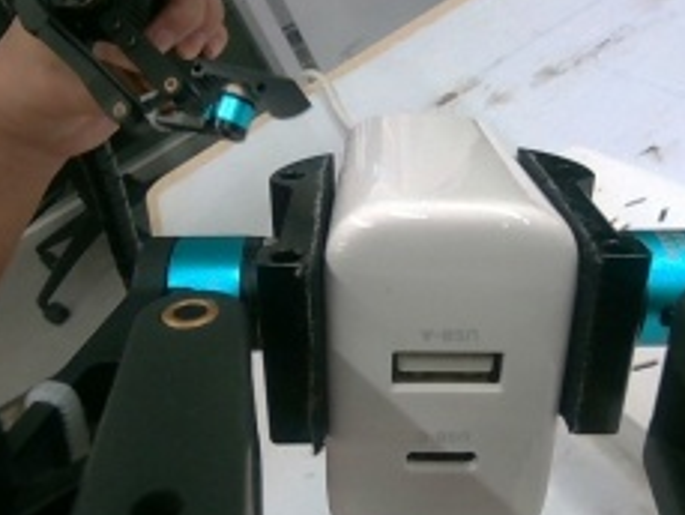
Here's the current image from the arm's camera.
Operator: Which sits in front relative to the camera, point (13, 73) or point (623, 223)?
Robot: Point (623, 223)
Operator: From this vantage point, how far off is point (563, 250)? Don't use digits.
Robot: Eighty-one millimetres
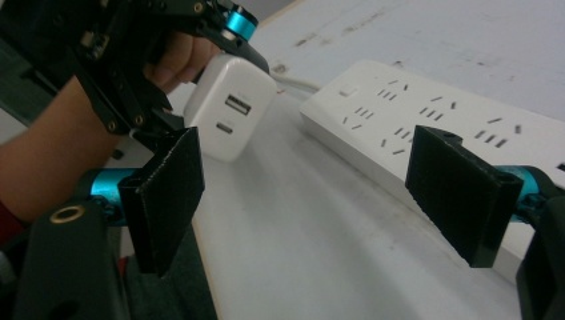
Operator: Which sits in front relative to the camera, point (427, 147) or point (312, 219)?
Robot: Point (427, 147)
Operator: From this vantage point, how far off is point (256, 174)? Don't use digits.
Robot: Two hundred seventy-nine millimetres
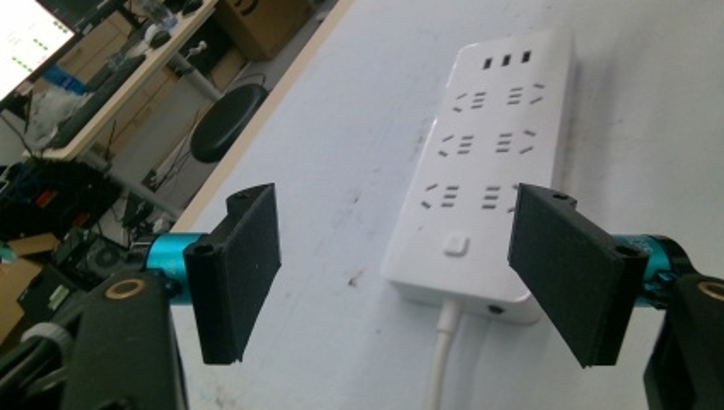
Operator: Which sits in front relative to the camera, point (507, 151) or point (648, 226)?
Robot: Point (648, 226)
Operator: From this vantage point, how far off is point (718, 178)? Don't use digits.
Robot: One hundred eighty-nine millimetres
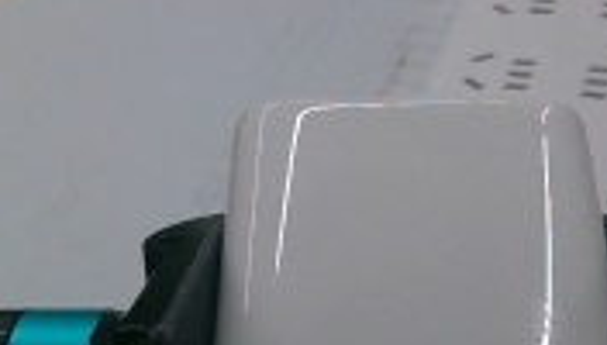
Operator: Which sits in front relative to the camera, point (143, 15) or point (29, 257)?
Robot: Point (29, 257)
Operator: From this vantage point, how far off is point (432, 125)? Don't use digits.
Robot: One hundred eleven millimetres
